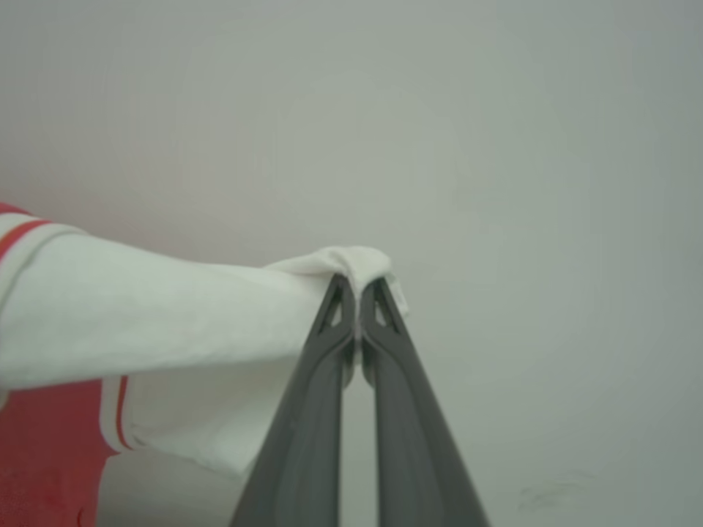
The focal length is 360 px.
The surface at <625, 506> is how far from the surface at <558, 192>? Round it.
42 cm

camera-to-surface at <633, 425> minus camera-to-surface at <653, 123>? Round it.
12 cm

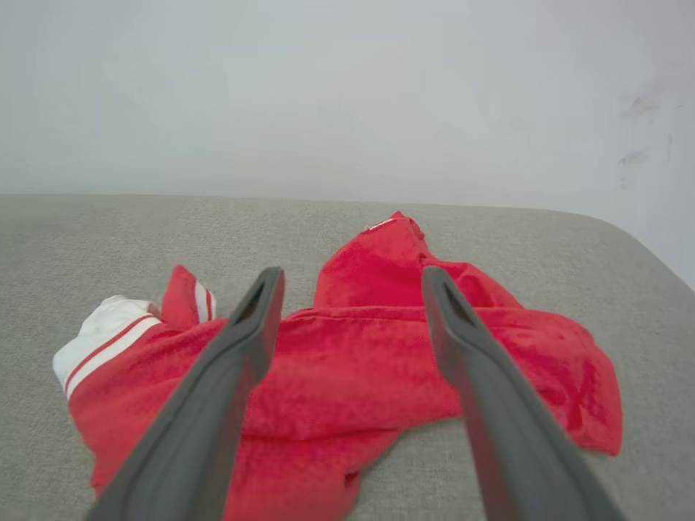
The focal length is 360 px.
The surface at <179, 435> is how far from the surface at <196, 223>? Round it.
37 cm

